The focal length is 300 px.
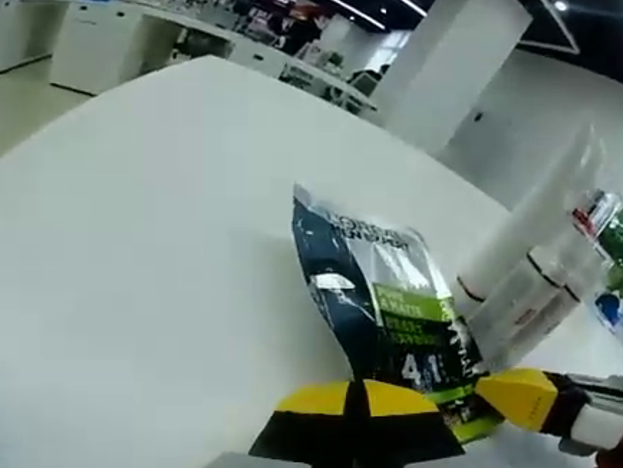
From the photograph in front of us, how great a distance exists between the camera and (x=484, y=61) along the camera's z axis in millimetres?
2155

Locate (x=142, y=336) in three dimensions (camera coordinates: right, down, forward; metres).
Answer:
(-0.088, 0.051, 0.132)

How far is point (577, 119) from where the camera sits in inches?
82.59

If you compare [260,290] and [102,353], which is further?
[260,290]

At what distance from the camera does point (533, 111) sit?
258.3 cm

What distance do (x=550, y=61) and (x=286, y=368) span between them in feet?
13.772

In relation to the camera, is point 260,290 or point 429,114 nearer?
point 260,290

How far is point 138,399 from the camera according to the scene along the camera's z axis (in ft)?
0.341

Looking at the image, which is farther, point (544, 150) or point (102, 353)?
point (544, 150)

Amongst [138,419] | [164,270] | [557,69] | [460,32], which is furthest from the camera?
[557,69]

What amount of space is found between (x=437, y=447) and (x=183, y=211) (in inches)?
9.38

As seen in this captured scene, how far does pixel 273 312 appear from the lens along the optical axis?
0.200 metres

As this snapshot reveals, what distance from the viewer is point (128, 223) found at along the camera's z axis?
191 mm

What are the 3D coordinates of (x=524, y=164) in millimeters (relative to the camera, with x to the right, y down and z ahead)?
(2234, -768, 2598)

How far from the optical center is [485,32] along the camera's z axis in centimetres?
200.9

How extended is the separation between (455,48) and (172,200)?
9.345 ft

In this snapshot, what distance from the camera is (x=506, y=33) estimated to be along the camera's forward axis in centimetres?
198.4

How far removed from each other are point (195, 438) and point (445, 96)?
9.519 feet

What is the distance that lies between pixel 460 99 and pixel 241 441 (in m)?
2.960

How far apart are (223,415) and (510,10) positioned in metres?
3.417

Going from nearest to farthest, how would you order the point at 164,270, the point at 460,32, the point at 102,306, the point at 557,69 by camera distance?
1. the point at 102,306
2. the point at 164,270
3. the point at 460,32
4. the point at 557,69

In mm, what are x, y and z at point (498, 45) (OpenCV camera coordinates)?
(1686, -1822, 2056)

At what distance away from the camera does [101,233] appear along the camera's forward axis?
0.550 ft
